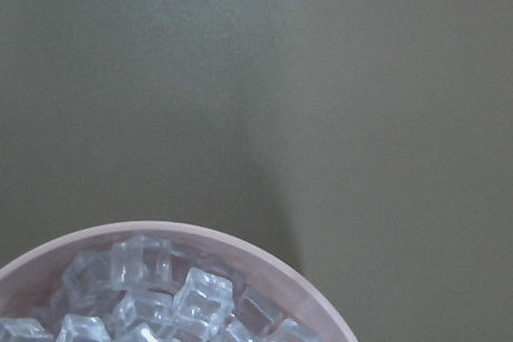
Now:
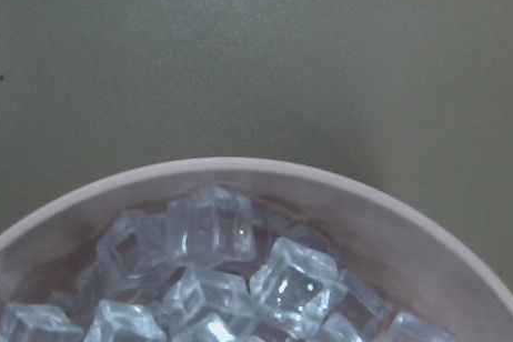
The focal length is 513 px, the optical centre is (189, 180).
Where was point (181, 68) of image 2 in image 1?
[132, 130]
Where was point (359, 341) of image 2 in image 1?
[250, 340]
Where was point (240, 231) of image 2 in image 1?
[163, 264]
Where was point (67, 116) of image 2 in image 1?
[43, 169]
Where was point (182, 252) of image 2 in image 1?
[121, 281]
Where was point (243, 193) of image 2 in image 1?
[165, 238]
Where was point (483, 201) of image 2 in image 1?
[369, 229]
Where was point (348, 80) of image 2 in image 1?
[261, 137]
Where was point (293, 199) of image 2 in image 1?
[197, 242]
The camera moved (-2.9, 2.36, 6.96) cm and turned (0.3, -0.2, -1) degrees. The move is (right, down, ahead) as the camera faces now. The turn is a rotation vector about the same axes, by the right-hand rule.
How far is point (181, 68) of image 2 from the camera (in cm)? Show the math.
Match in image 1: (132, 130)
Lens distortion: small
With the camera's turn undone = (132, 130) rotated by (-0.3, 0.2, 1) degrees = (135, 132)
Disparity in y = 132 - 68 = 64 px
Pixels from centre = 132 - 180 = -48 px
Depth = (focal length × move down - pixels from centre × move ahead) / disparity = (513 × 2.36 - (-48) × 6.96) / 64 = (1210.68 - (-334.08)) / 64 = 1544.76 / 64 = 24.1 cm
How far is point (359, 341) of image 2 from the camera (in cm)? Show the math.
Match in image 1: (250, 340)
Lens distortion: small
With the camera's turn undone = (250, 340) rotated by (-0.3, 0.2, 1) degrees = (249, 344)
Disparity in x = 249 - 359 = -110 px
Pixels from centre = 249 - 189 = 60 px
Depth = (focal length × move right - pixels from centre × move ahead) / disparity = (513 × (-2.9) - 60 × 6.96) / (-110) = (-1487.7 - 417.6) / (-110) = -1905.3 / (-110) = 17.3 cm
